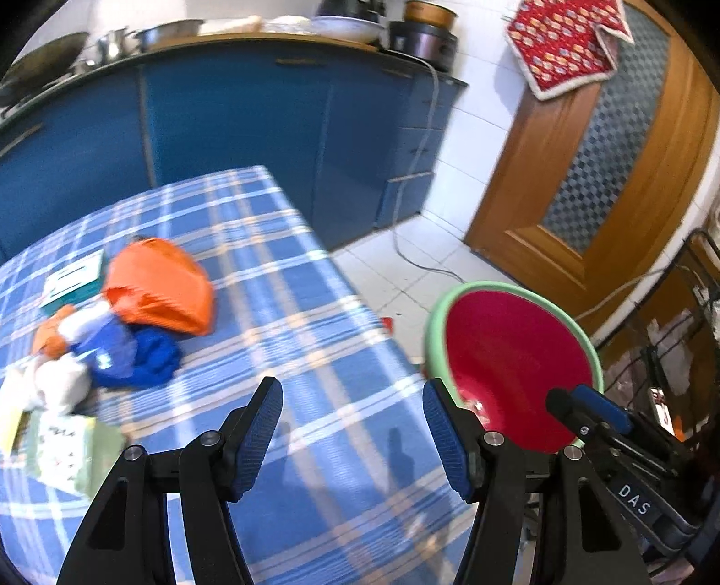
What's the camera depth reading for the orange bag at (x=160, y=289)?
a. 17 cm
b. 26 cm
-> a. 17 cm
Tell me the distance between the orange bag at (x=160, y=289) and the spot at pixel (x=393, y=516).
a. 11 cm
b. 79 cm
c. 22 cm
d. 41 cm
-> c. 22 cm
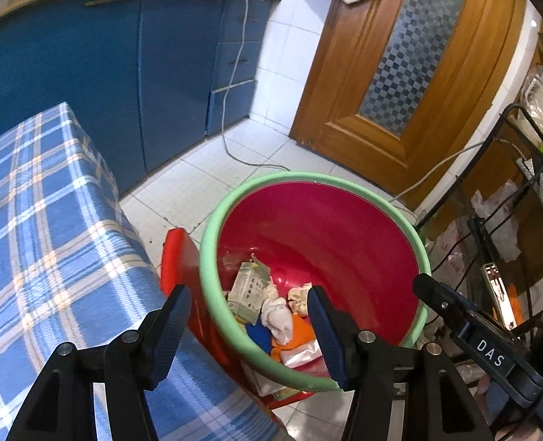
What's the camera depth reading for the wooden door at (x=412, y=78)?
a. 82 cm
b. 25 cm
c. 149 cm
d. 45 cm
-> a. 82 cm
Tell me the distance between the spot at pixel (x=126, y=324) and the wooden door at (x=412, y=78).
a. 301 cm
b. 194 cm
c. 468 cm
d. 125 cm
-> d. 125 cm
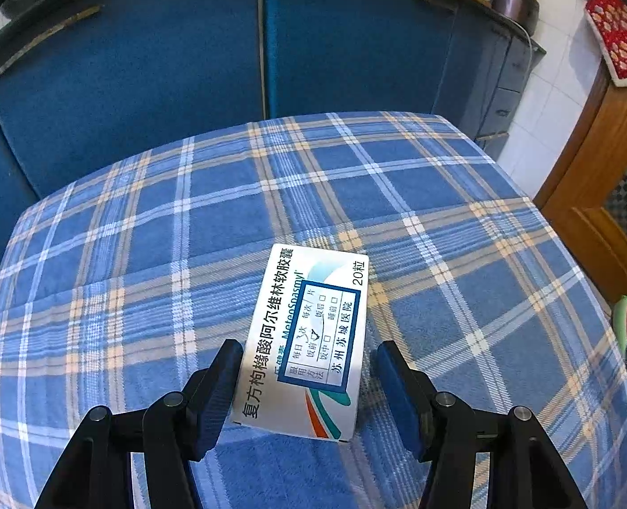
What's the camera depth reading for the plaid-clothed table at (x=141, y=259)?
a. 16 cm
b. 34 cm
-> a. 16 cm
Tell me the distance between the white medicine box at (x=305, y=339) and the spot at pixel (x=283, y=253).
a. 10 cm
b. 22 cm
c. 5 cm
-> c. 5 cm
